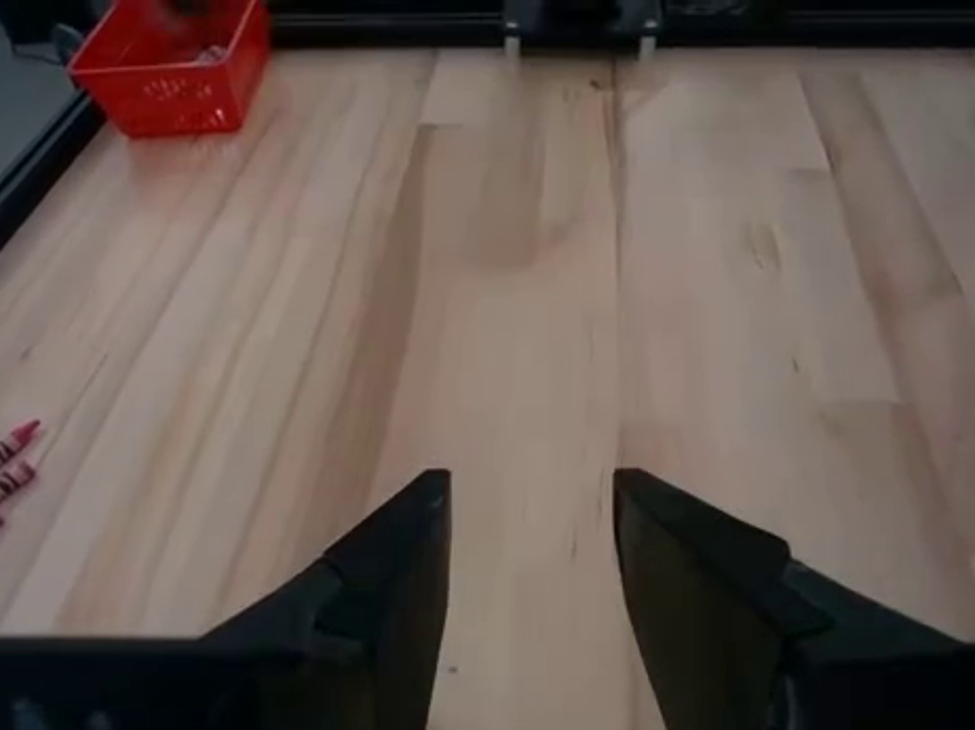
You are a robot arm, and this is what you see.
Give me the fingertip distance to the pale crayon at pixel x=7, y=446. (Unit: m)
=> 0.330 m.
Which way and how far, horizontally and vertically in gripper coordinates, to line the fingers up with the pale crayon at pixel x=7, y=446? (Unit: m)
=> 0.245 m to the left / 0.085 m down.
